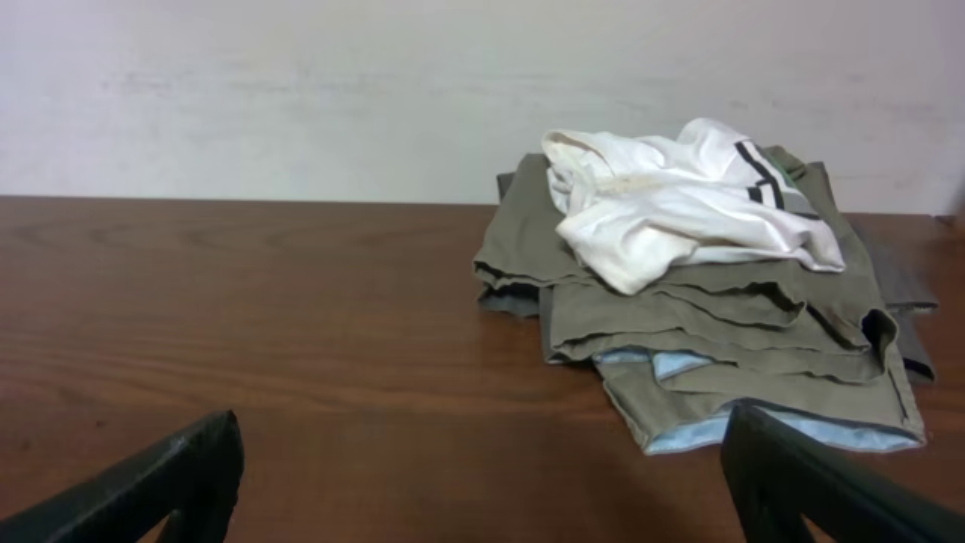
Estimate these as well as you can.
How far does the white cloth @ (652, 193) sit to either side of the jaws?
Approximately 130 mm to the right.

From the fingertips, how far forward (along the gripper axis) is the white cloth @ (652, 193)?
Roughly 290 mm.

